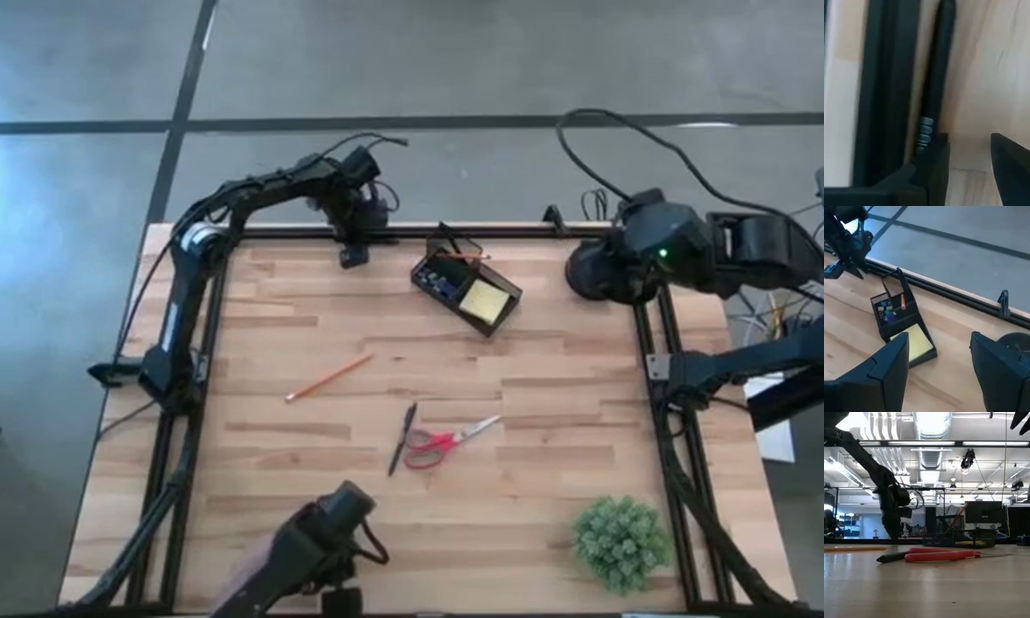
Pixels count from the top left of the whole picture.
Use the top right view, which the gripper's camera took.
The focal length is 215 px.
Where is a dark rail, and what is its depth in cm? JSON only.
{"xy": [886, 77], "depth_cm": 9.3}
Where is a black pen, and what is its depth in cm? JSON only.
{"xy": [934, 70], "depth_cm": 10.3}
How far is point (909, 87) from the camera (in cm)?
9.9
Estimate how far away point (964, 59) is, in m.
0.110
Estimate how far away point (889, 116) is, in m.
0.095
